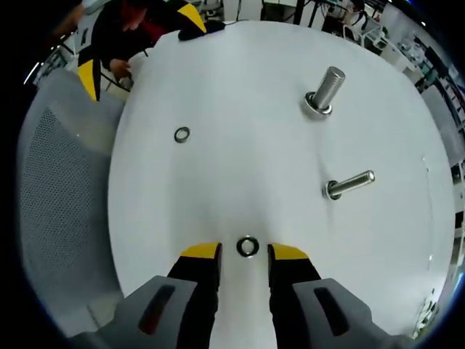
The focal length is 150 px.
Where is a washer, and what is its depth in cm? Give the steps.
Position in the image: (248, 246)
Edge pixels: (236, 246), (259, 246)
Size in the image = 259 - 236 = 23 px
Actual size ≈ 1.9 cm
Distance = focal length * actual size / size in the image = 150 * 1.9 / 23 = 12.4 cm
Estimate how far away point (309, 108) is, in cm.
14.5
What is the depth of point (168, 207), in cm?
13.3
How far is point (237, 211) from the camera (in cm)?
13.1
